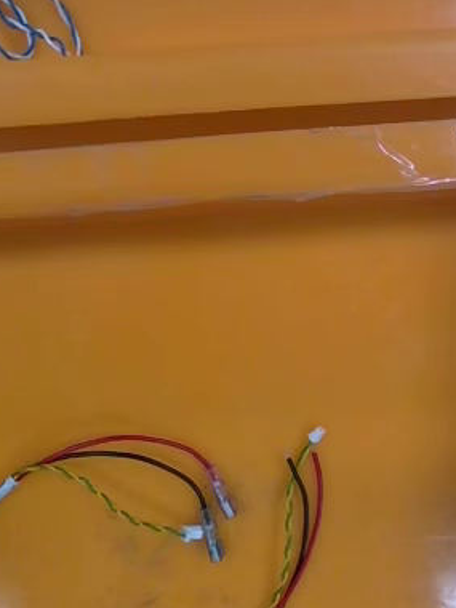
**Compute the depth difference, point x=101, y=21 minus point x=194, y=93.
1: 0.06 metres
2: 0.09 metres**
1

**What's the spatial distance between point x=101, y=21 and point x=24, y=255?
1: 0.08 metres
2: 0.72 metres
3: 0.35 metres
4: 0.17 metres**
1

**Depth estimate for point x=383, y=260, please.
1: 0.23 metres
2: 0.16 metres
3: 0.33 metres
4: 0.11 metres**
1

**What is the distance between the camera and point x=231, y=407?
1: 0.14 metres
2: 0.24 metres
3: 0.41 metres
4: 0.71 metres**
2

**Looking at this photo, what's the depth of point x=45, y=104?
1: 0.16 metres
2: 0.24 metres**
1

**What distance is point x=208, y=367 from the camera at?
1: 0.13 metres
2: 0.41 metres
3: 0.23 metres
4: 0.71 metres**
3

**What is the depth value of point x=24, y=255?
1: 0.10 metres
2: 0.22 metres**
2

